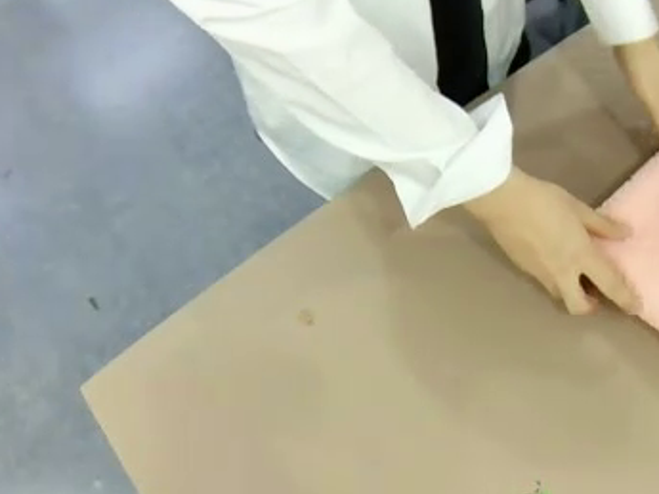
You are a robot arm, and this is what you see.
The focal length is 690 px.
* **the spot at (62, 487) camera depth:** 160 cm
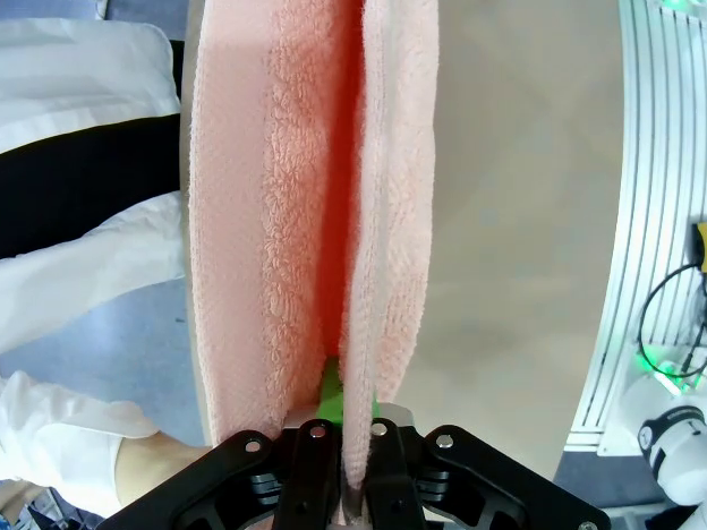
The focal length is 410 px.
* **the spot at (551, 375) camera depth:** 50 cm
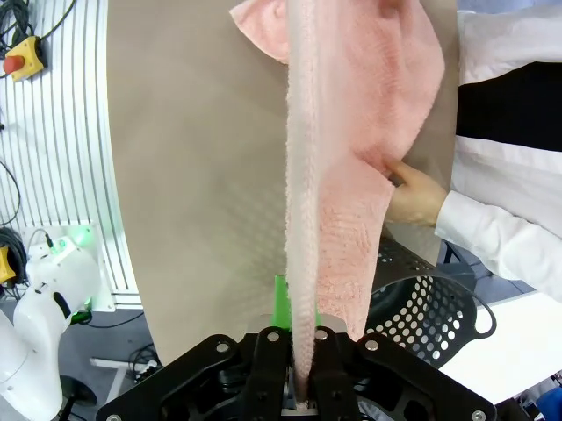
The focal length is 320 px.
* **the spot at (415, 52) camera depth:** 43 cm
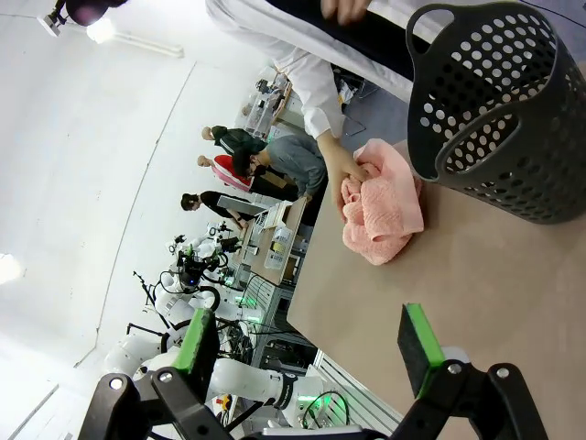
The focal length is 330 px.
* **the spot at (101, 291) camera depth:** 436 cm
